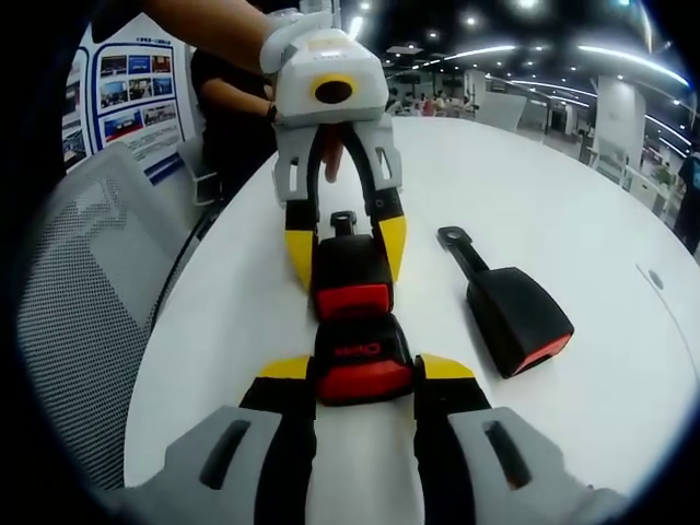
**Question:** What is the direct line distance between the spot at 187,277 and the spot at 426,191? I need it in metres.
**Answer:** 0.335 metres

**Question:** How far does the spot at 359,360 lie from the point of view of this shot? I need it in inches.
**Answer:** 4.2 inches

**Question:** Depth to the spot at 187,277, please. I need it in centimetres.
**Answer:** 20.4 centimetres

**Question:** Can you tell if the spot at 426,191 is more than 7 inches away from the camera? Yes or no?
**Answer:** Yes

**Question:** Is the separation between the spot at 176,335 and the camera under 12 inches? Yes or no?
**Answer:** Yes

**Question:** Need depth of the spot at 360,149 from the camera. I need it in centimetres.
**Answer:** 16.3 centimetres

